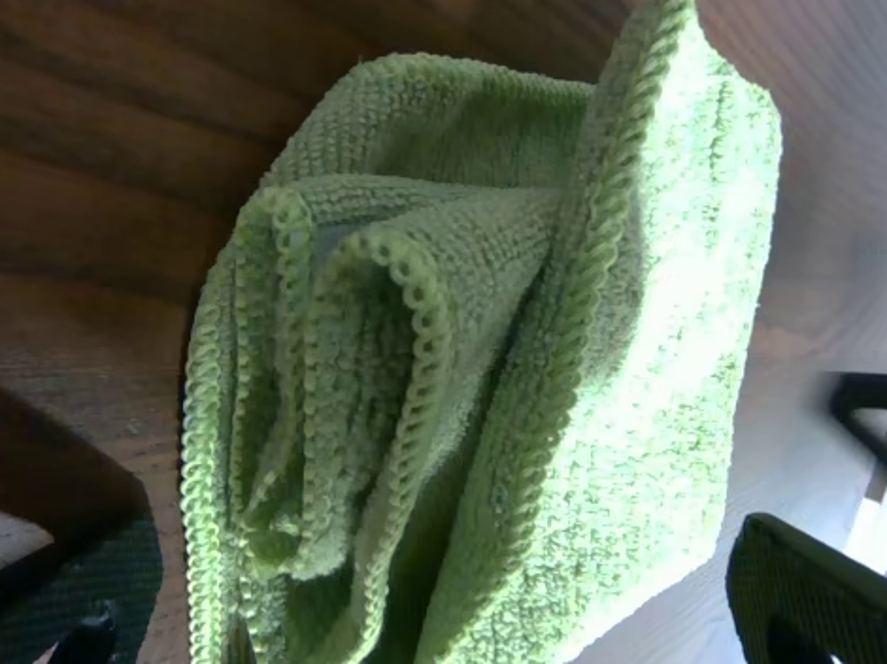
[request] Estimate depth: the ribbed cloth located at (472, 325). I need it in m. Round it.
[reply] 0.08 m.
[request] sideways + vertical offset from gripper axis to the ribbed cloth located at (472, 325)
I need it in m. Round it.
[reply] Right: 0.01 m / up: 0.04 m.
